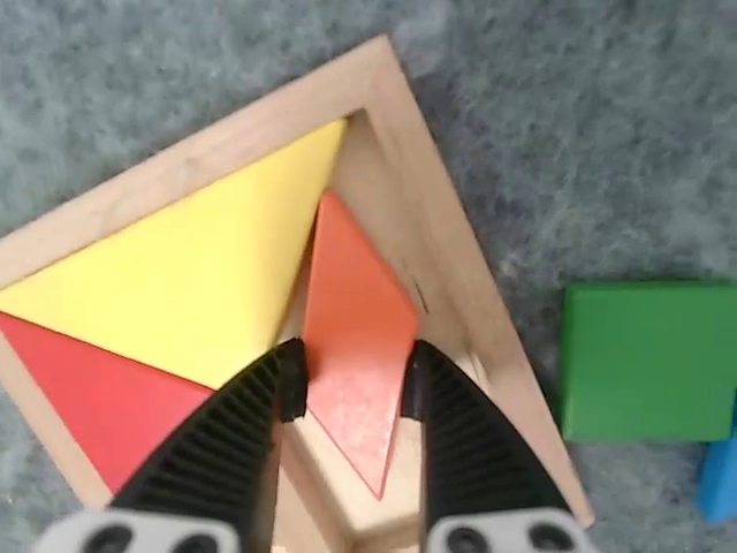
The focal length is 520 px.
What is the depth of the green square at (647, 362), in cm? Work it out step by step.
Real size ≈ 3.6 cm
Endpoints: (647, 439), (649, 282)
Size in the image = √((649 − 647)² + (439 − 282)²) = 157 px
Distance from the camera = focal length × real size ÷ size in the image = 520 × 3.6 ÷ 157 = 11.9 cm
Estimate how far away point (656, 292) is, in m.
0.107
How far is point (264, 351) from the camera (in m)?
0.121
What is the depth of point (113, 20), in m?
0.113
